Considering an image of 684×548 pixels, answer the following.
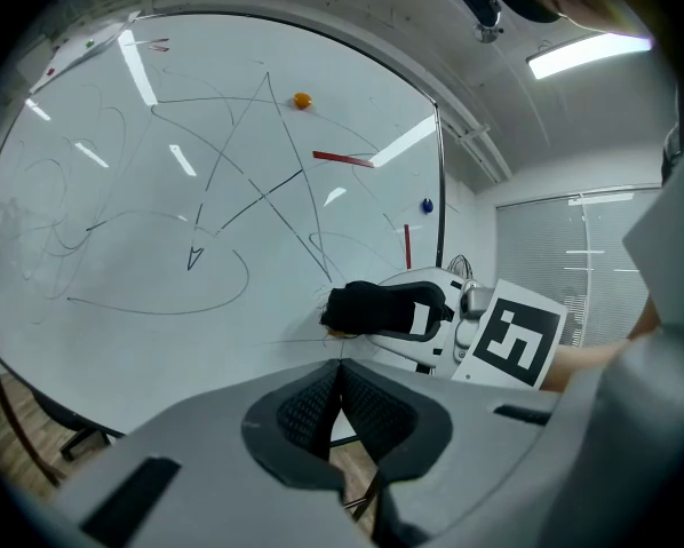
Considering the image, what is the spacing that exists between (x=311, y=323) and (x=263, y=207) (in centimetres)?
16.5

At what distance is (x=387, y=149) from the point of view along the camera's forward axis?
10.93 inches

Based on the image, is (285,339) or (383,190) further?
(383,190)

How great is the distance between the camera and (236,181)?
0.178 meters

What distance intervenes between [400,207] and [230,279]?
11.51 inches

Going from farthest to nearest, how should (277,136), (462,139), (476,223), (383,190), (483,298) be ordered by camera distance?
(476,223)
(462,139)
(383,190)
(277,136)
(483,298)

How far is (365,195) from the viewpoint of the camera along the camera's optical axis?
259 millimetres

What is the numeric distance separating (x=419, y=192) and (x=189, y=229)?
0.386 metres

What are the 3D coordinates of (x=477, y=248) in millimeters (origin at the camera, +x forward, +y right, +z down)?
(1988, 1825, -341)

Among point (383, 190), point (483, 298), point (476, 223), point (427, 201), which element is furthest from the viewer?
point (476, 223)

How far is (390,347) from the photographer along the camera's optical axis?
18.6 cm

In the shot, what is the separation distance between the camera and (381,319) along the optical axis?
196mm

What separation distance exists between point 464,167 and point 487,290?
9.361 ft

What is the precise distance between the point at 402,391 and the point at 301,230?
20.5 centimetres

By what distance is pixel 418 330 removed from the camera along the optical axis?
1.082 ft

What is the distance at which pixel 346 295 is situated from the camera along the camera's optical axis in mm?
188

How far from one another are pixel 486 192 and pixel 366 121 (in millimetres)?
2700

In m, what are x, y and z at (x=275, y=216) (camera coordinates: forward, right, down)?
(0.203, -0.084, -0.072)

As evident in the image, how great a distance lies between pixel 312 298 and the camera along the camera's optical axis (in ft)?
0.756

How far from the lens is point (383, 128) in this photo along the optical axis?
0.273 m

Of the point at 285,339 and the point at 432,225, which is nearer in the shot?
the point at 285,339

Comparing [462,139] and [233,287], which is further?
[462,139]

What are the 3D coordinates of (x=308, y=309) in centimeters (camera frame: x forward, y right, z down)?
(22.8, -4.6, 4.8)
